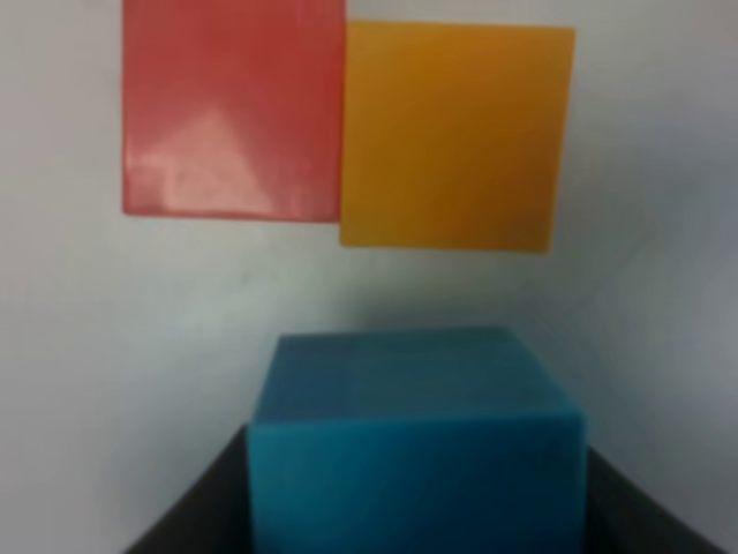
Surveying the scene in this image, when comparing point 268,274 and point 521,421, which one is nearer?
point 521,421

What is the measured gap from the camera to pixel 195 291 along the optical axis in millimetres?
168

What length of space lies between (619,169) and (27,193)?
141 millimetres

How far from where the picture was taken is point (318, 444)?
94mm

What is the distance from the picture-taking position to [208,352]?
0.169 meters

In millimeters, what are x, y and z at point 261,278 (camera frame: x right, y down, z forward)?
(-26, -1, 168)

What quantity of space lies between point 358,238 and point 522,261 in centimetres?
5.8

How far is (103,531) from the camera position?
0.101 m

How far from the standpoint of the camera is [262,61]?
0.127m

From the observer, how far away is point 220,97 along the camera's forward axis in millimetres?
128

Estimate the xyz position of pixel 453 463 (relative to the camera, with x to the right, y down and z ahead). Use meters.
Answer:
(0.012, 0.025, 0.095)

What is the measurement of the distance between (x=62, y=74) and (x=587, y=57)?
124mm

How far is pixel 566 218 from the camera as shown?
0.170 metres

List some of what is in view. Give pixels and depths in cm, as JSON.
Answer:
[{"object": "red cube", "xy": [230, 109], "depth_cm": 12.8}, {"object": "loose blue cube", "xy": [414, 456], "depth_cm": 9.5}]

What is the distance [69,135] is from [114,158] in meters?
0.011

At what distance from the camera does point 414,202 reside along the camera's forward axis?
130 mm

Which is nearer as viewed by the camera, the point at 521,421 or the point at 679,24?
the point at 521,421
